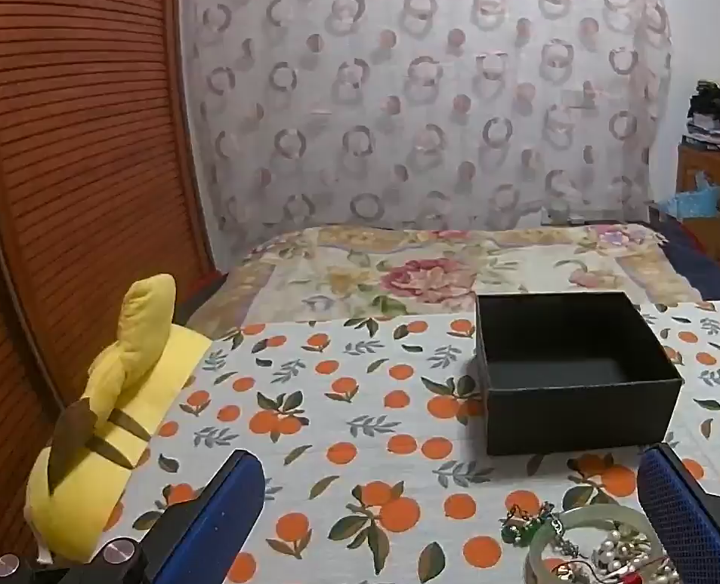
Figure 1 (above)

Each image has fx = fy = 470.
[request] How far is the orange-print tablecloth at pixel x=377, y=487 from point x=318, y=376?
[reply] Somewhere around 14.0 centimeters.
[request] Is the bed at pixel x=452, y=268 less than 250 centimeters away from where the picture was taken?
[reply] yes
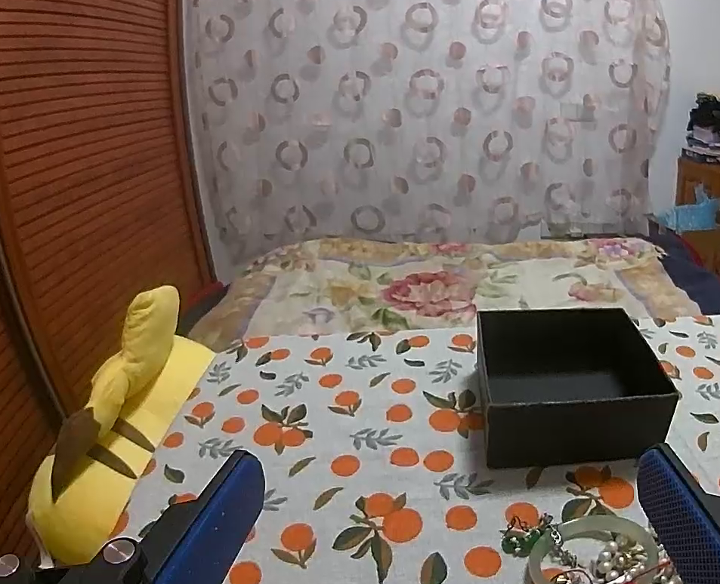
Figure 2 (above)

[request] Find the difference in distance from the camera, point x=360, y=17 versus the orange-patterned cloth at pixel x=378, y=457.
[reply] Just about 156.6 centimeters.
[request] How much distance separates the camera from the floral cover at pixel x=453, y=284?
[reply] The floral cover at pixel x=453, y=284 sits about 128.5 centimeters away.
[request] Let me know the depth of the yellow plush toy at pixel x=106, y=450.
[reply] Maybe 47.7 centimeters.
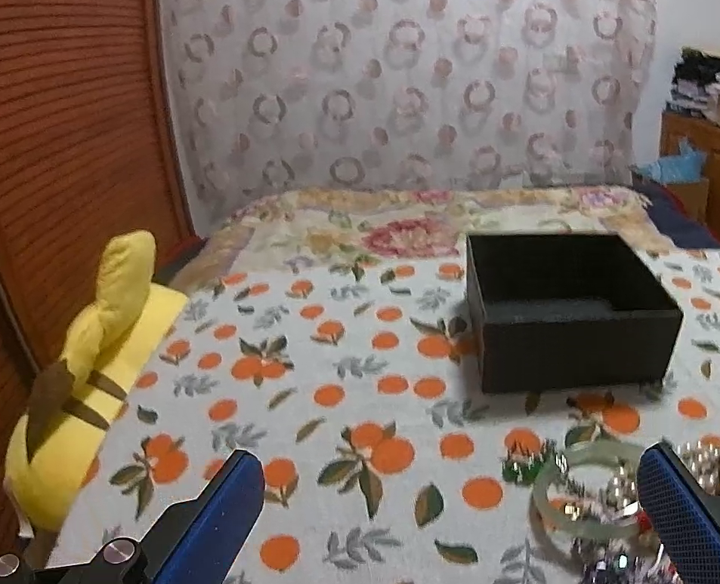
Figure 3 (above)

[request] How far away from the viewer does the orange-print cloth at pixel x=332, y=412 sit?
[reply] 28.7 centimeters or so.
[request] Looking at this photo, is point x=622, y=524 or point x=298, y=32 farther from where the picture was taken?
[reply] Point x=298, y=32, I'd say.
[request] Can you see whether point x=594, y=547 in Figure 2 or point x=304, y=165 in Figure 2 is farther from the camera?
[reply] Point x=304, y=165 in Figure 2.
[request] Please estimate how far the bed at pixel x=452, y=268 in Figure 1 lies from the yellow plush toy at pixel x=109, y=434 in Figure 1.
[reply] The distance is about 101.3 centimeters.
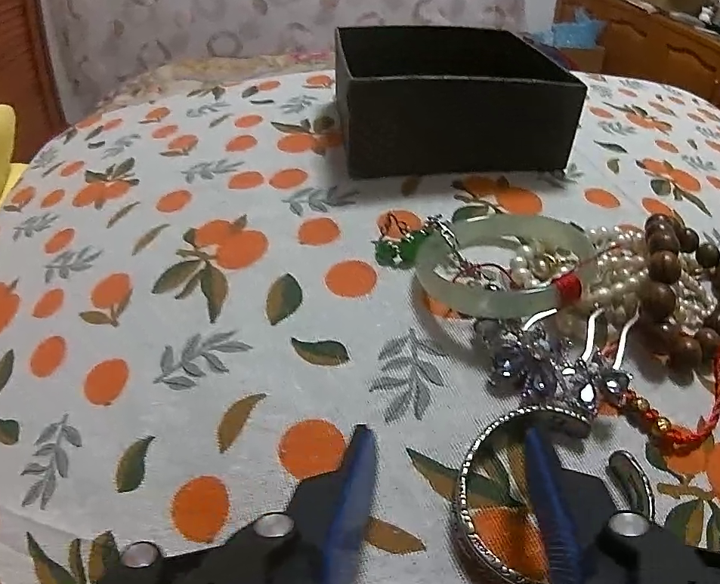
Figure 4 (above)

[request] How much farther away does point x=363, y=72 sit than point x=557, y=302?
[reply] by 16.4 centimeters
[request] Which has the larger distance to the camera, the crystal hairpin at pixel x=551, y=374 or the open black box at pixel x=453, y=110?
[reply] The open black box, I'd say.
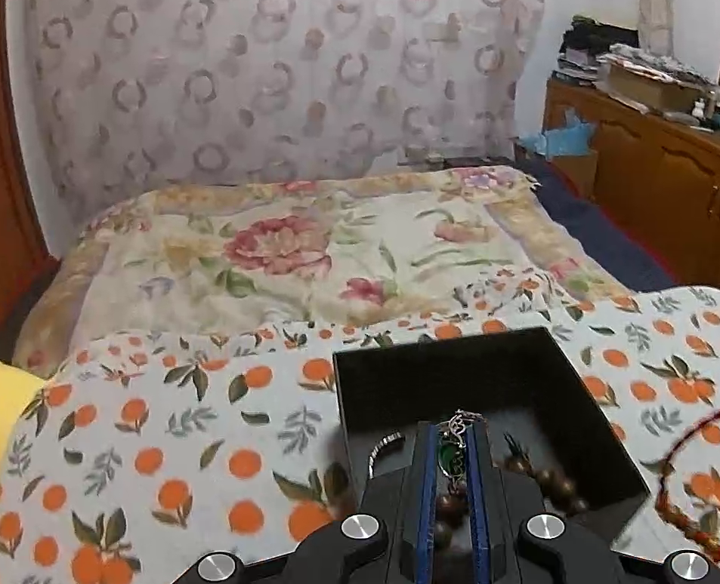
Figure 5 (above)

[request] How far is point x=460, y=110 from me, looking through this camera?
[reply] It's roughly 201.4 centimeters from the lens.
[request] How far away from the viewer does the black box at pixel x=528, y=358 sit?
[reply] Approximately 26.8 centimeters.
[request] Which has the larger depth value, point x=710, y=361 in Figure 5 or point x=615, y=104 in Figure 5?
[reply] The farther one is point x=615, y=104 in Figure 5.
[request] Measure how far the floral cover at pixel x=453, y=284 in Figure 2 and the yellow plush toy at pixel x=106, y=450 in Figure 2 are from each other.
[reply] approx 101.2 centimeters
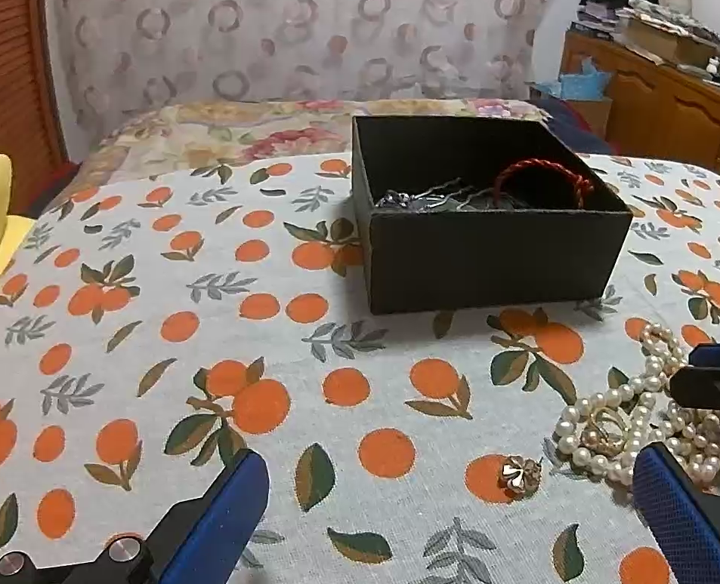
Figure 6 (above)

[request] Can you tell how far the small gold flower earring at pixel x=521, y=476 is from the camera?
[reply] The camera is 15.3 centimeters from the small gold flower earring at pixel x=521, y=476.
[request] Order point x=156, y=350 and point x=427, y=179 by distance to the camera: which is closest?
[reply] It's point x=156, y=350.
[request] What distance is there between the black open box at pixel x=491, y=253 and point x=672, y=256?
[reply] Somewhere around 16.8 centimeters.
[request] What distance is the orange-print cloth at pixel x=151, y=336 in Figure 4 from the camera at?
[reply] Roughly 17.4 centimeters.
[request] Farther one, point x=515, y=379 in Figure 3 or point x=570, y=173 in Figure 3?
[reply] That would be point x=570, y=173 in Figure 3.
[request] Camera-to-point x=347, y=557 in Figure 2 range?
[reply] Looks like 24.1 centimeters.
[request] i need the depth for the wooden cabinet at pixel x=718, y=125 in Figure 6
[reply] Somewhere near 116.1 centimeters.
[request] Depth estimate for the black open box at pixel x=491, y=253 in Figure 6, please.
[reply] The black open box at pixel x=491, y=253 in Figure 6 sits about 20.5 centimeters away.
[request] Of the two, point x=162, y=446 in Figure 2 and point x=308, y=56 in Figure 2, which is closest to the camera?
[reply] Point x=162, y=446 in Figure 2 is the nearer one.
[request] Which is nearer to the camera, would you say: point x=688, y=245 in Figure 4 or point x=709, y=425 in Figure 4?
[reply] I'd say point x=709, y=425 in Figure 4.
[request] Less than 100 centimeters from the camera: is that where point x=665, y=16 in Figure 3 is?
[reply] no
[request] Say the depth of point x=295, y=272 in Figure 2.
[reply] Depth: 134.9 centimeters.
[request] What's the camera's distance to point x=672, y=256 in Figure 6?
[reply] The camera is 26.9 centimeters from point x=672, y=256 in Figure 6.
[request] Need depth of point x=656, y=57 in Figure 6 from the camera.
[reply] It's 139.0 centimeters away.
